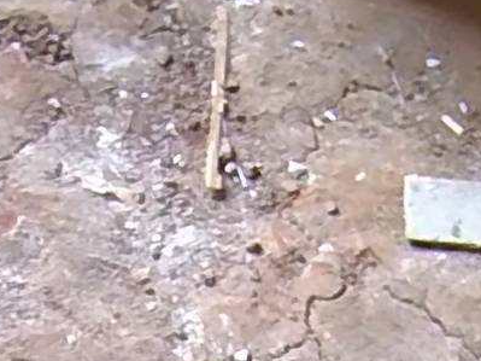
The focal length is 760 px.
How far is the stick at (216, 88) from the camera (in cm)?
69.6
